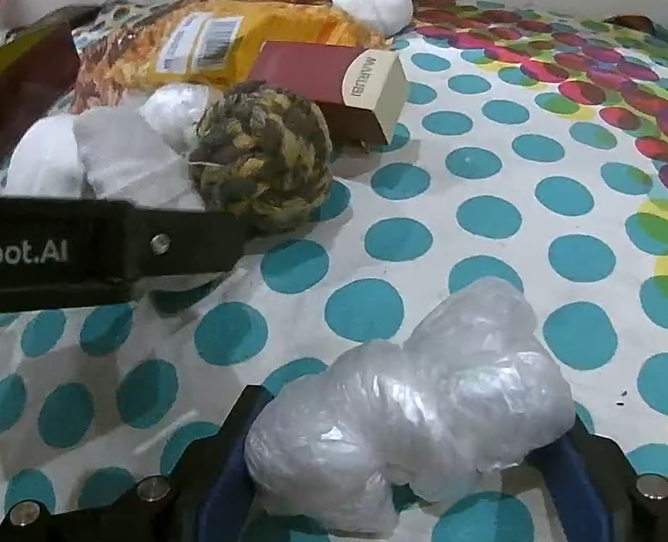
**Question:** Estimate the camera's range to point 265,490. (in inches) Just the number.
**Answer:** 3.5

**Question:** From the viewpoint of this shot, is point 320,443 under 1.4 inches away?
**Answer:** No.

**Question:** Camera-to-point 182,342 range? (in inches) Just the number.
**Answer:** 6.0

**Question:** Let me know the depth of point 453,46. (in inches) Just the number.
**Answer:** 11.1

